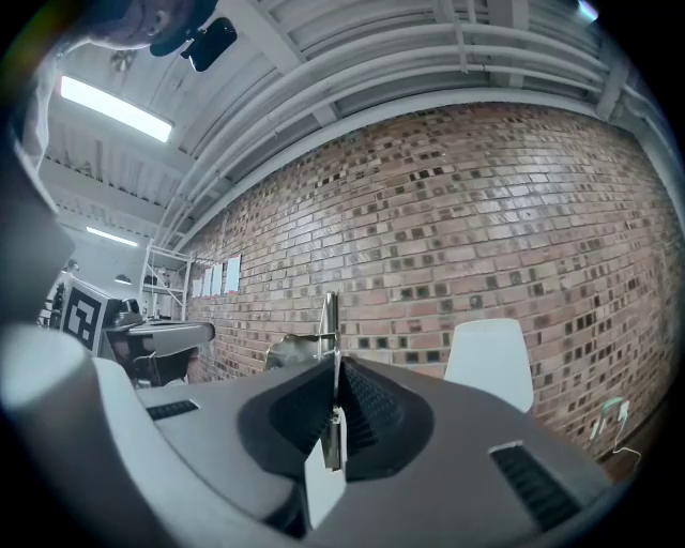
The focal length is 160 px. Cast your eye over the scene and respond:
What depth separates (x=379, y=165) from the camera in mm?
754

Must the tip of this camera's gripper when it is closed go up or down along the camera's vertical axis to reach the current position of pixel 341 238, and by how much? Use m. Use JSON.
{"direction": "up", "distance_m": 0.209}

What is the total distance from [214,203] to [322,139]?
1835mm

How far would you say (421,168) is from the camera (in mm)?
648

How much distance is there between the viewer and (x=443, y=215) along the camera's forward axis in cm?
56.8

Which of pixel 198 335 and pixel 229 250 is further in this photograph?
pixel 229 250

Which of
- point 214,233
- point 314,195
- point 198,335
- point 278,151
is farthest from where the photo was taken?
point 214,233

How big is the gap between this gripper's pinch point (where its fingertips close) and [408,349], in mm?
545

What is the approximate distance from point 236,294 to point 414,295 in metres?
1.179

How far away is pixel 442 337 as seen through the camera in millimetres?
487

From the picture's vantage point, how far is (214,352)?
109.7 centimetres

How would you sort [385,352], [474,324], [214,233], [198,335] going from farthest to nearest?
[214,233] > [385,352] > [474,324] > [198,335]

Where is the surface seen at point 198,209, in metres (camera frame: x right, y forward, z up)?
(-2.356, 2.020, 1.012)

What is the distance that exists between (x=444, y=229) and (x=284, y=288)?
822mm

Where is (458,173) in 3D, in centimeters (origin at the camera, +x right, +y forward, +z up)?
(52.4, 56.2, 43.5)

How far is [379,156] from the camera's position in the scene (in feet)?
2.513

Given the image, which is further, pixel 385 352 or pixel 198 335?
pixel 385 352

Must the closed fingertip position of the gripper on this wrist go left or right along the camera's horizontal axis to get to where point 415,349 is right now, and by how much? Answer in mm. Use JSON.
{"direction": "right", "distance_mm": 275}

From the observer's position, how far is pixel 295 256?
864mm

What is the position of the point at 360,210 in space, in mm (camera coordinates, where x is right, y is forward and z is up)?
(89, 747, 293)

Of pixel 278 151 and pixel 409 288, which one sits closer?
pixel 409 288

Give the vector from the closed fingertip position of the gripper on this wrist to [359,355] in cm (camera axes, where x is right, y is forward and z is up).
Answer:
(7.7, 49.7, -29.3)

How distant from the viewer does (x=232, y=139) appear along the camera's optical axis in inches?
44.18

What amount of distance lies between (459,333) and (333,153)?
1164 millimetres

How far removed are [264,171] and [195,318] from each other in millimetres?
1767

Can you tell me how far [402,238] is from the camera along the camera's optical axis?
62.9cm

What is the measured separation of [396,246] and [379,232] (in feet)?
0.333
